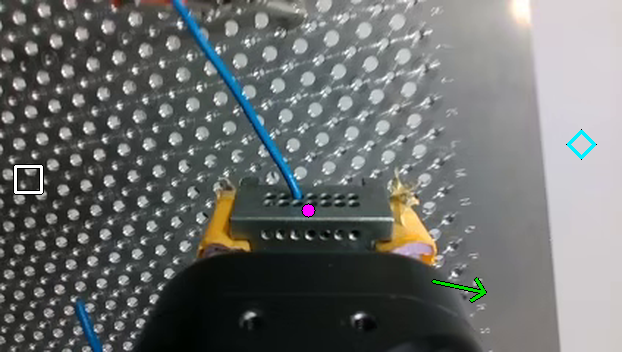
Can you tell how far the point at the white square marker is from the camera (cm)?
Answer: It's about 33.4 cm away.
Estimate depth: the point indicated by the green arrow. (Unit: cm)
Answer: About 30.8 cm from the camera.
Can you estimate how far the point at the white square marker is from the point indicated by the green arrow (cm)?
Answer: Approximately 34.5 cm.
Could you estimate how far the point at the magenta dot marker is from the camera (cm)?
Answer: That's 11.9 cm.
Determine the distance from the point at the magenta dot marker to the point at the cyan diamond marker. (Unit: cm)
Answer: About 23.2 cm apart.
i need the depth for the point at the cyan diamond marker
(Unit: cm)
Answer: It's 27.4 cm away.
